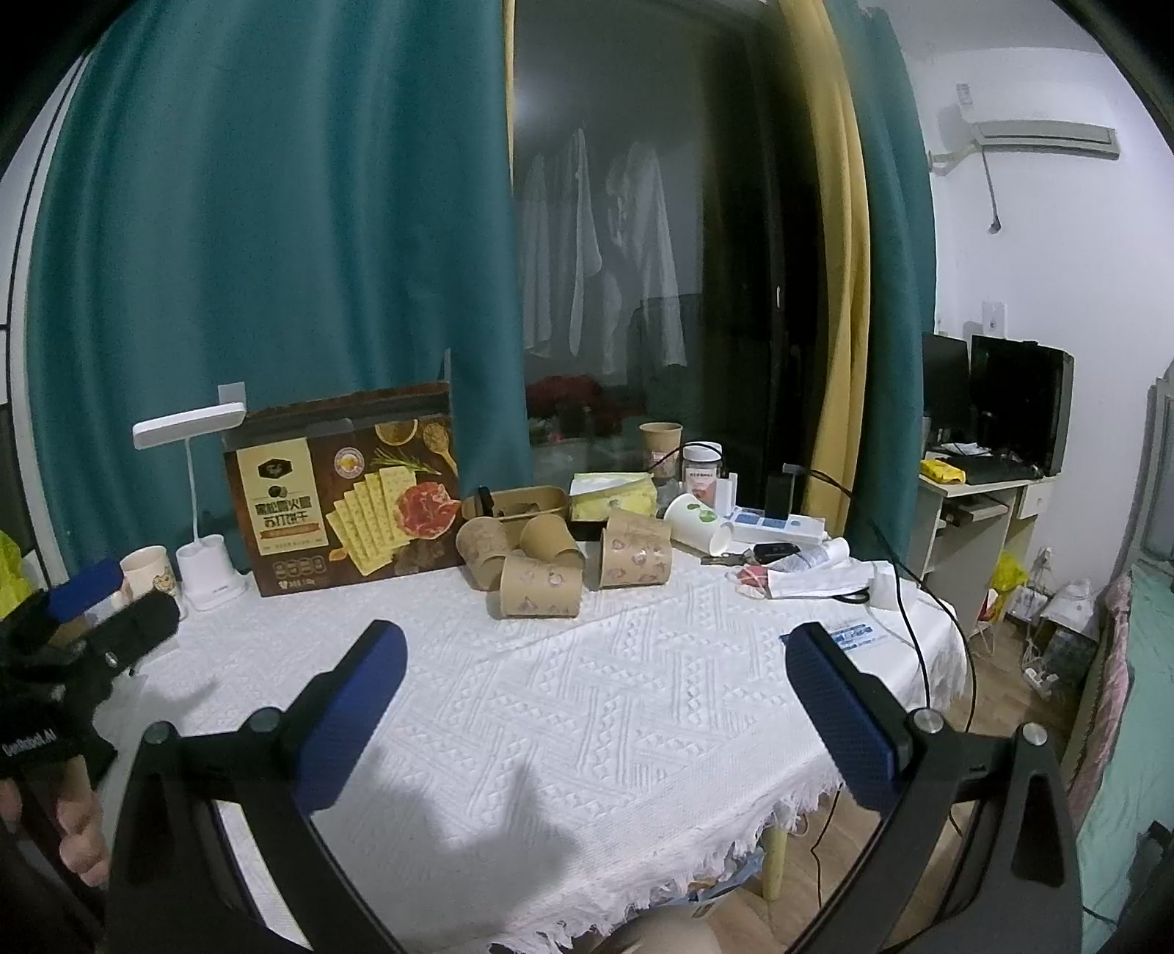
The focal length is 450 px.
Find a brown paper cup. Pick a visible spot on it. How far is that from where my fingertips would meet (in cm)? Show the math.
Where the fingertips would meet: at (597, 616), depth ≈ 12.9 cm
Brown paper cup: at (536, 588), depth ≈ 46.9 cm
Ahead = object depth - fingertip depth = 46.9 - 12.9 = 34.0 cm
Right of the fingertips ≈ -6.2 cm
Down from the fingertips ≈ 6.6 cm
Total distance = sqrt(ahead^2 + right^2 + down^2) = sqrt(34.0^2 + (-6.2)^2 + 6.6^2) = 35.2 cm
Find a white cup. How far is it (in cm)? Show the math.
Location: (698, 528)
Edges: (669, 507), (726, 547)
Size in pixels = sqrt((726 - 669)^2 + (547 - 507)^2) = 70 px
Physical size ≈ 9.8 cm
Depth = focal length * physical size / size in pixels = 450 * 9.8 / 70 = 63.0 cm
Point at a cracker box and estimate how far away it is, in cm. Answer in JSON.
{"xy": [344, 488], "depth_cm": 52.5}
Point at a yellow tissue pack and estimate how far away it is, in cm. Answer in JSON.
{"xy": [939, 472], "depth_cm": 91.1}
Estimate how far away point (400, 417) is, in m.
0.535
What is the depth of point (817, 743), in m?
0.292
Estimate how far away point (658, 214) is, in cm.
122.1
